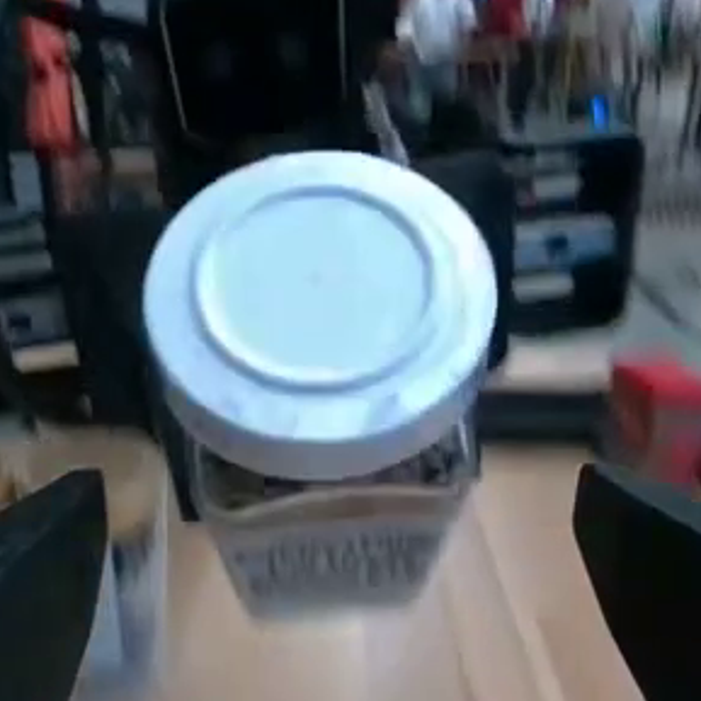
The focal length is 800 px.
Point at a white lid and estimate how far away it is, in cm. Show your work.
Position in the image: (321, 280)
Opposite edges: (146, 316), (493, 316)
Size in the image = 493 - 146 = 347 px
True size: about 4.6 cm
Depth = focal length * true size / size in the image = 800 * 4.6 / 347 = 10.6 cm
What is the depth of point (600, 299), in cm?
21.9
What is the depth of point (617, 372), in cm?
54.2
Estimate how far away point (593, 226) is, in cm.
20.9
